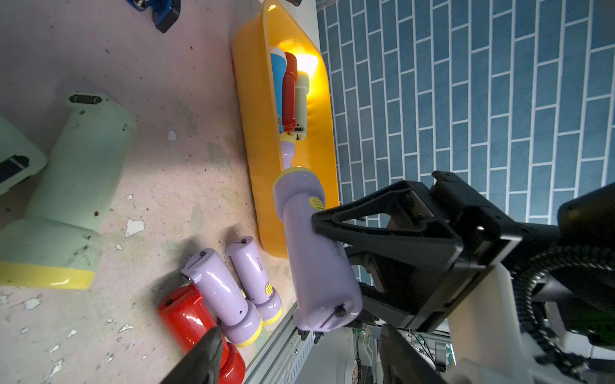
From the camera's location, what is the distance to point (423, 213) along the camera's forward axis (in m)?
0.138

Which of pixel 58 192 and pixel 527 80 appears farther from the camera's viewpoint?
pixel 527 80

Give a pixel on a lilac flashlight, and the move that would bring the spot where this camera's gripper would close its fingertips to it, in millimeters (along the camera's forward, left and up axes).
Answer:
(315, 260), offset (26, -9, 22)

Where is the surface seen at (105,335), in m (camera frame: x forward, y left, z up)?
(0.170, 0.154, -0.096)

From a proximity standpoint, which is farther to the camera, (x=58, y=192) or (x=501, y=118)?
(x=501, y=118)

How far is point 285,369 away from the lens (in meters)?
0.403

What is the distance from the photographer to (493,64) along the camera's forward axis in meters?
0.517

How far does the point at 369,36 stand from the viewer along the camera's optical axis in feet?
2.011

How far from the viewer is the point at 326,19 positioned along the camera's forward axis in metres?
0.649

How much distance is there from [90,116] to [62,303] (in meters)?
0.122

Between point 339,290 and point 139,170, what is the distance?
0.653 ft

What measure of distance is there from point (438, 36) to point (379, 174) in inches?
14.04

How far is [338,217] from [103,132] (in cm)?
16.7

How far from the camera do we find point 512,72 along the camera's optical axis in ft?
1.666

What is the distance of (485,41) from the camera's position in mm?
514

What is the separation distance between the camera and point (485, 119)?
1.798ft

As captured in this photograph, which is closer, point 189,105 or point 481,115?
point 189,105

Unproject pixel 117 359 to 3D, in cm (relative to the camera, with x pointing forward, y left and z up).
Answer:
(17.6, 15.0, -11.8)
